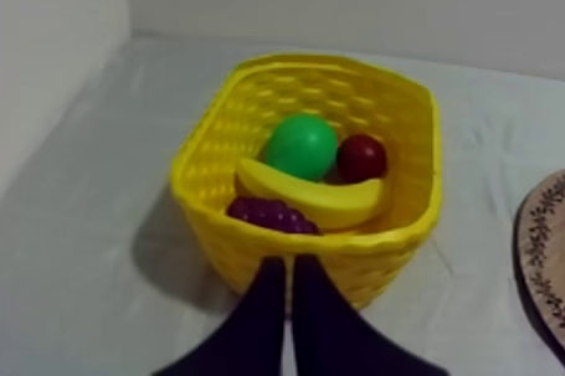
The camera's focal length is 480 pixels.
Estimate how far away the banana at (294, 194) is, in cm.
42.8
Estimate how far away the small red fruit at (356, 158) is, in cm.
47.0
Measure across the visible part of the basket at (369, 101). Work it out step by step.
Physical size ≈ 19.4 cm
Edges: (176, 158), (440, 195)
Size in pixels = √((440 - 176)² + (195 - 158)²) = 267 px
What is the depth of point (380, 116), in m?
0.467
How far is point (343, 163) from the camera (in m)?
0.459
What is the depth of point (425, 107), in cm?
41.5
